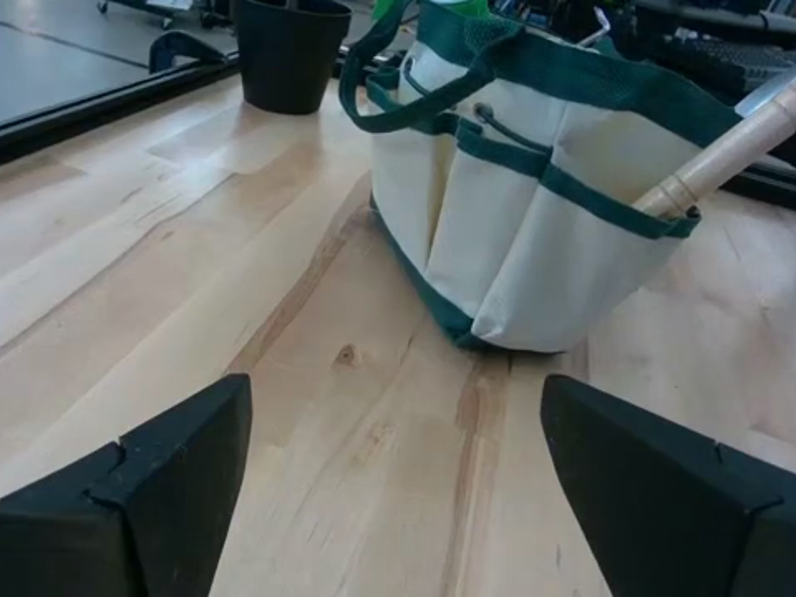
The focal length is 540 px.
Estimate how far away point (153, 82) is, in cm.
49.4
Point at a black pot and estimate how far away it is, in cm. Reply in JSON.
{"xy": [289, 38], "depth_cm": 49.3}
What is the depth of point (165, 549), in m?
0.068
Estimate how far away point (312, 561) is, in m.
0.178
